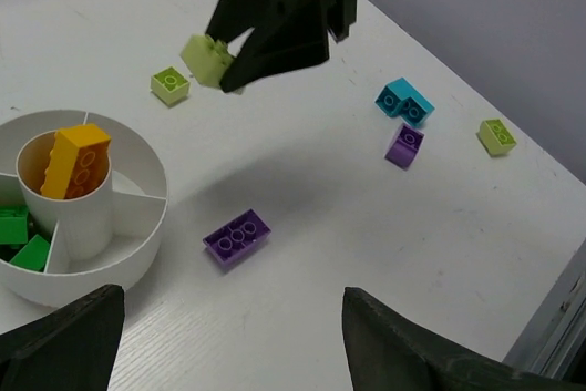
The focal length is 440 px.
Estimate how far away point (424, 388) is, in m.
0.079
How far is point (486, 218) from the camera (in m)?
0.549
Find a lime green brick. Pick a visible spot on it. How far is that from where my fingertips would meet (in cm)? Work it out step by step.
Where the fingertips would meet: at (230, 294), depth ≈ 14.9 cm
Lime green brick: at (494, 135), depth ≈ 60.0 cm
Ahead = object depth - fingertip depth = 60.0 - 14.9 = 45.1 cm
Right of the fingertips ≈ 35.0 cm
Down from the fingertips ≈ -17.0 cm
Distance = √(ahead² + right² + down²) = √(45.1² + 35.0² + (-17.0)²) = 59.6 cm
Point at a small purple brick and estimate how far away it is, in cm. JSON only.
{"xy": [234, 240], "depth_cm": 41.8}
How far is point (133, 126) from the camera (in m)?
0.479
